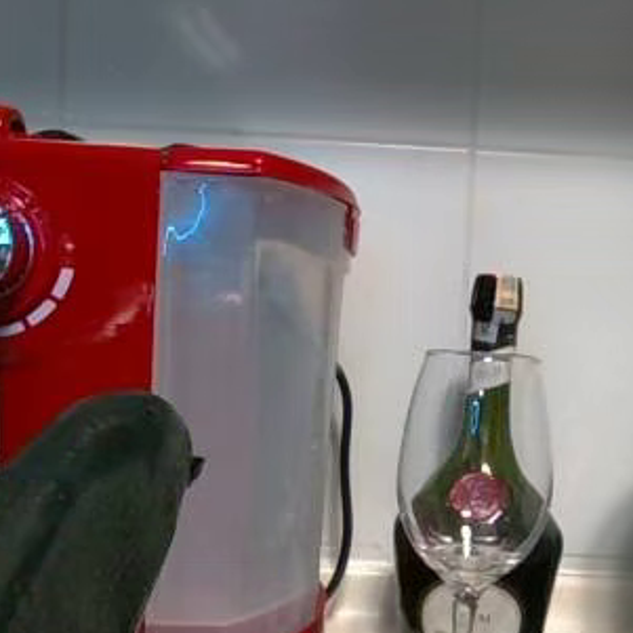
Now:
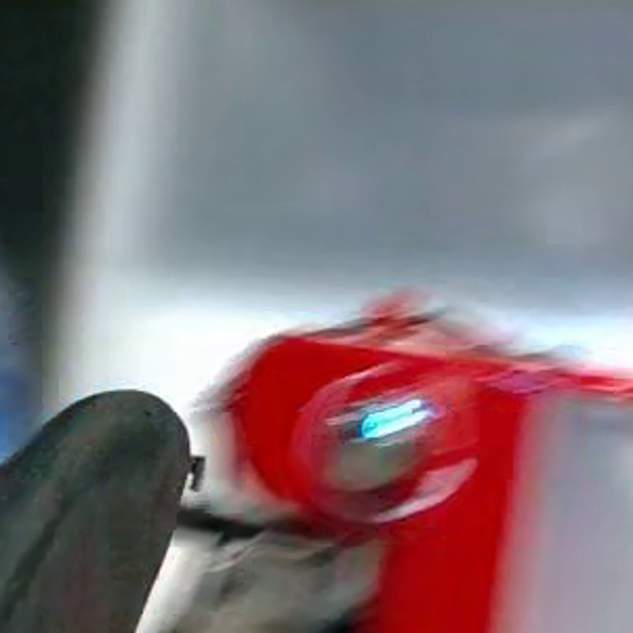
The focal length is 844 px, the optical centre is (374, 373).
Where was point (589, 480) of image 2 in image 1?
[238, 270]
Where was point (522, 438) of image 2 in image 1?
[160, 229]
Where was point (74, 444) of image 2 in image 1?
on the gripper
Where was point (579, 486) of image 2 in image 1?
[227, 277]
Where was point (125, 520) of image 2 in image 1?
on the gripper
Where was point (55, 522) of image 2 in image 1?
on the gripper
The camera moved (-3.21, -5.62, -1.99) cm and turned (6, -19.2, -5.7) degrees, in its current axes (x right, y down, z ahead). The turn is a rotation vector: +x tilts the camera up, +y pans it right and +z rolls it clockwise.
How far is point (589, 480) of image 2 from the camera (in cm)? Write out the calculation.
Same point in image 1: (238, 270)
Lens distortion: small
Corrected for the turn = (238, 270) rotated by (-6, 19.2, 5.7) degrees = (530, 361)
Shift in y = 361 - 480 = -119 px
Pixels from centre = 361 - 373 = -12 px
Depth = (focal length * move down - pixels from centre * move ahead) / shift = (844 * (-5.62) - (-12) * (-1.99)) / (-119) = (-4743.28 - 23.88) / (-119) = -4767.16 / (-119) = 40.1 cm
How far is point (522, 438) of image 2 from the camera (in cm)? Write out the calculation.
Same point in image 1: (160, 229)
Lens distortion: small
Corrected for the turn = (160, 229) rotated by (-6, 19.2, 5.7) degrees = (458, 316)
Shift in y = 316 - 438 = -122 px
Pixels from centre = 316 - 373 = -57 px
Depth = (focal length * move down - pixels from centre * move ahead) / shift = (844 * (-5.62) - (-57) * (-1.99)) / (-122) = (-4743.28 - 113.43) / (-122) = -4856.71 / (-122) = 39.8 cm
